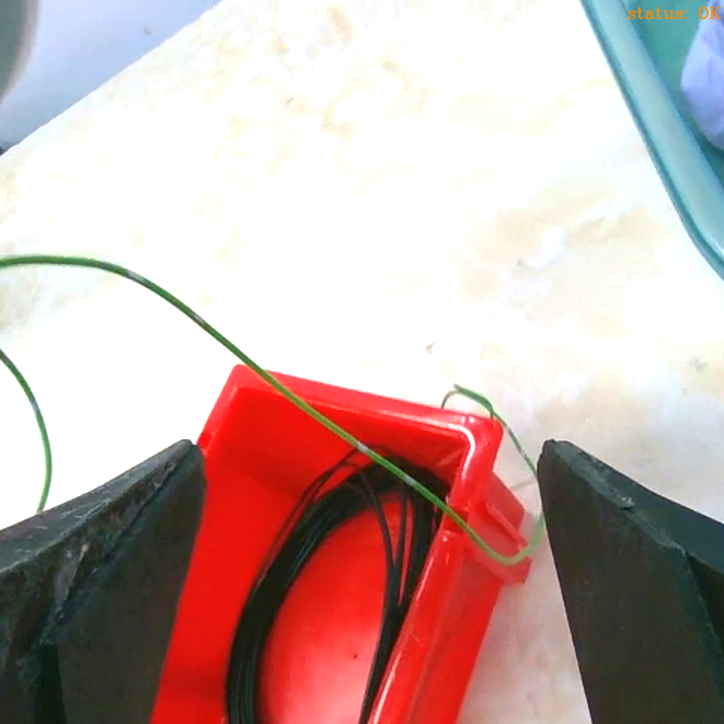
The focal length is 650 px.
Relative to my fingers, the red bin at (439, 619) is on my right.
